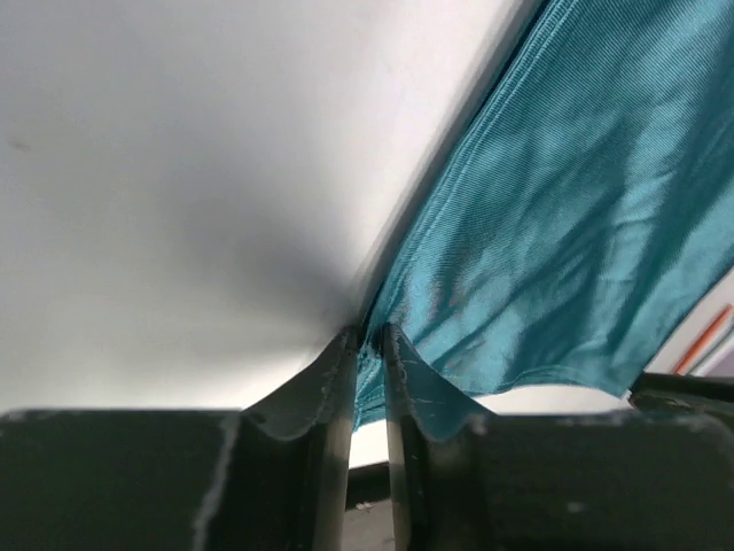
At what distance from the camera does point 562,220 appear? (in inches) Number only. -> 6.5
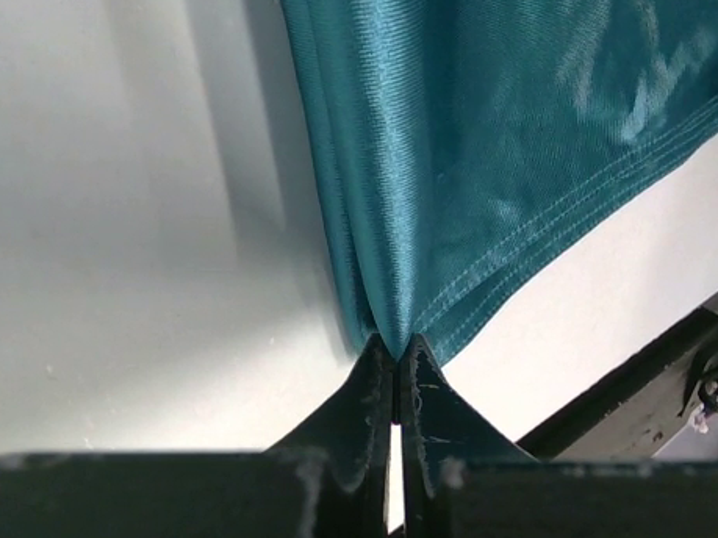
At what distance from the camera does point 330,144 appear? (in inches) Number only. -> 5.2
